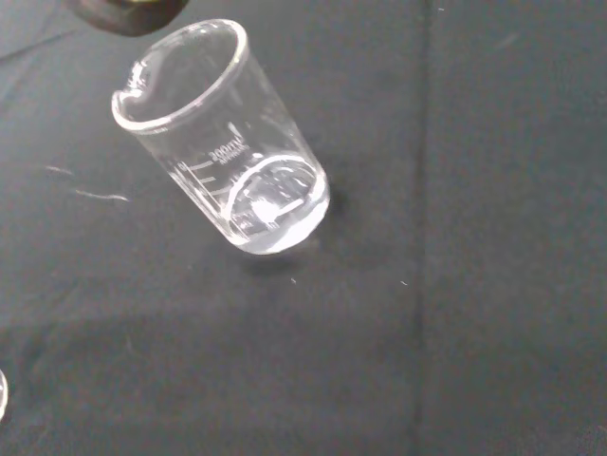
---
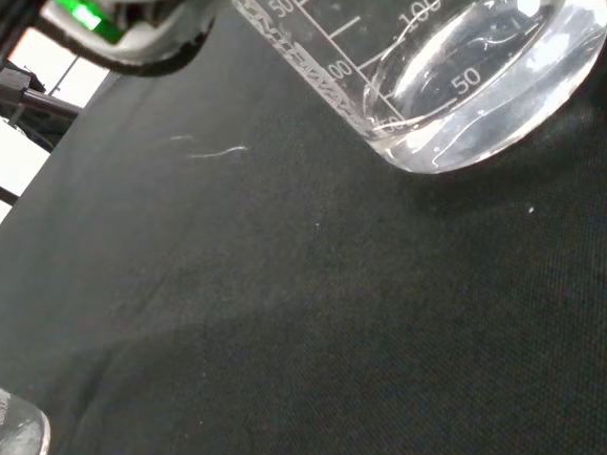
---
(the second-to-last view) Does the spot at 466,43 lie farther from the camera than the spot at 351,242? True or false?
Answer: true
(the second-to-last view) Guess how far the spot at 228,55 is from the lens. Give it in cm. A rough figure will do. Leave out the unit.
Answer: 26
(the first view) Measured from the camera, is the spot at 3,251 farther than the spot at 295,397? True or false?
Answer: true
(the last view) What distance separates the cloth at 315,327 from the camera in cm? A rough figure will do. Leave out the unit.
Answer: 15
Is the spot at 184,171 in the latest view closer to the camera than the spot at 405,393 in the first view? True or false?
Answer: false
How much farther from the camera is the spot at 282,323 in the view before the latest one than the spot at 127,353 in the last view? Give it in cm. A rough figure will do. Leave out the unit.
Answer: 5
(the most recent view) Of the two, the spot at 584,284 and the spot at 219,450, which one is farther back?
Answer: spot at 219,450
